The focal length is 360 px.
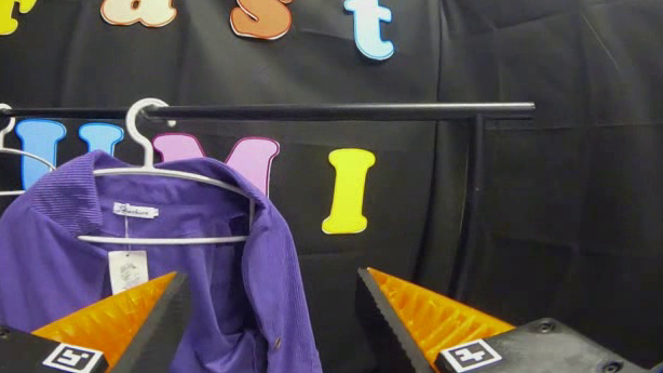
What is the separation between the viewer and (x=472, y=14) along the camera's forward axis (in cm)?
111.7

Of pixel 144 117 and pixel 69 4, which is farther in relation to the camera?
pixel 69 4

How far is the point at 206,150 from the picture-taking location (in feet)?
2.92

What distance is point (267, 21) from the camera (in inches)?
35.59

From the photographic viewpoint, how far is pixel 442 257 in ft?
4.13

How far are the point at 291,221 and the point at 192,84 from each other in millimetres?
530

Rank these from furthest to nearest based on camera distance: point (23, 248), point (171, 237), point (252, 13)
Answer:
1. point (252, 13)
2. point (171, 237)
3. point (23, 248)

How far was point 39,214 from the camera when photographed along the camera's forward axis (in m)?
0.27

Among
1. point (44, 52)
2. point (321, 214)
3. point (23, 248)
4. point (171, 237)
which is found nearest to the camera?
point (23, 248)

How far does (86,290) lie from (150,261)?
0.313 ft

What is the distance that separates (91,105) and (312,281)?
88.9cm

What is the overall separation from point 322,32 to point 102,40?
2.210 ft

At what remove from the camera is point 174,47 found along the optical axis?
31.68 inches

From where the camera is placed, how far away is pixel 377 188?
3.795 ft

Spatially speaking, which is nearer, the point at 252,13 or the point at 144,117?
the point at 144,117

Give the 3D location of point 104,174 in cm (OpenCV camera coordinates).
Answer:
(-25.2, -0.4, 33.0)

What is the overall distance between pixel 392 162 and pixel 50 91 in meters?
1.09

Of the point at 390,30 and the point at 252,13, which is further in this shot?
the point at 390,30

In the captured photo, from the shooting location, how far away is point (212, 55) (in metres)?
0.85

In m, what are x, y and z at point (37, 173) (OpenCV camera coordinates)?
(-0.753, 0.007, 0.668)

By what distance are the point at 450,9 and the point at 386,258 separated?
3.698ft

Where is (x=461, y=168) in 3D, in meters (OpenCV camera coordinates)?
(0.478, -0.057, 1.214)

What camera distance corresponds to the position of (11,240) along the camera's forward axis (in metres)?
0.26
